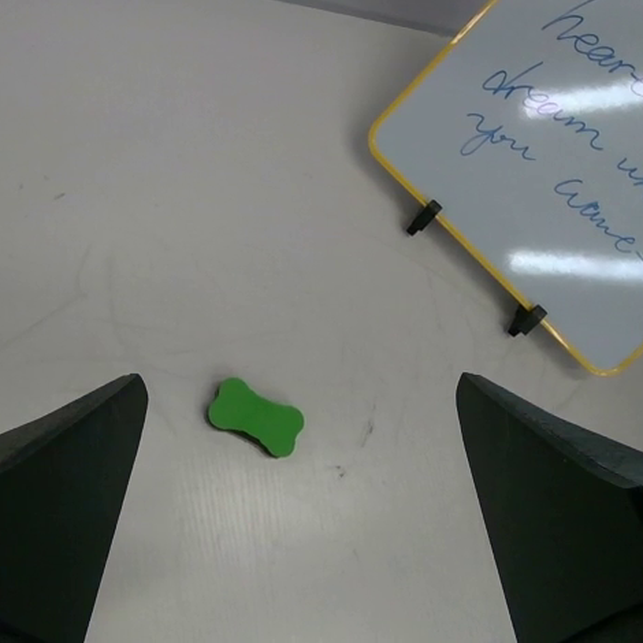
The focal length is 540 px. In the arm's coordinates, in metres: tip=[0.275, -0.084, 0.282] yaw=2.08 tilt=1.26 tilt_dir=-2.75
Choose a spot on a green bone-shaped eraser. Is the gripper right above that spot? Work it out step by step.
Green bone-shaped eraser: pixel (255, 416)
Going straight down, the gripper lands at: (177, 467)
Error right in the picture: about 0.055 m
Error up in the picture: about 0.038 m
Picture right, in the arm's axes = (cos(yaw), sin(yaw)) = (cos(2.08), sin(2.08)) = (-0.487, 0.873)
Picture up, in the arm's axes = (-sin(yaw), cos(yaw)) = (-0.873, -0.487)
Move = error right * picture right + error up * picture up = 0.055 * (-0.487, 0.873) + 0.038 * (-0.873, -0.487) = (-0.060, 0.030) m
Goal = tip + move = (0.275, -0.084) + (-0.060, 0.030) = (0.215, -0.054) m
Length of the move = sqrt((-0.060)^2 + 0.030^2) = 0.067 m
Lined up (within 0.02 m)? 0.067 >= 0.02, so no
